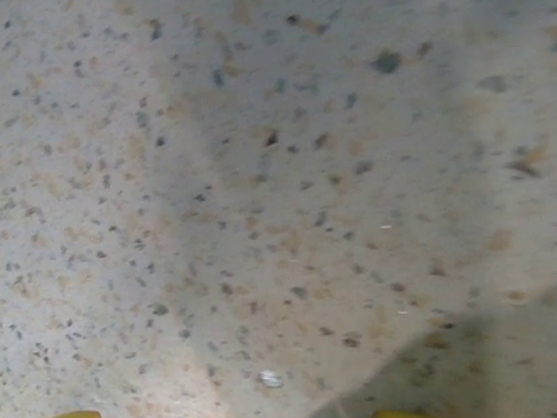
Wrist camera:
The spot at pixel 375,253: more than 6 in from the lens or not? True or false?
False.
Would the spot at pixel 125,402 be more than 3 in from the camera in this shot? True or false?
True.
distance the spot at pixel 259,248 and the spot at pixel 11,331
[inches]
3.9 in.
What's the camera's distance to the spot at pixel 11,331, in inches?
5.9 in.
How far does the spot at pixel 375,253 sit from the spot at pixel 418,87, in inches?
1.0 in.
Tell me how far into the scene the spot at pixel 445,2 sits, measured from the camera. [inches]
3.0 in.
Work out how far the spot at pixel 259,248 is from the camera's viewpoint. [inches]
3.9 in.
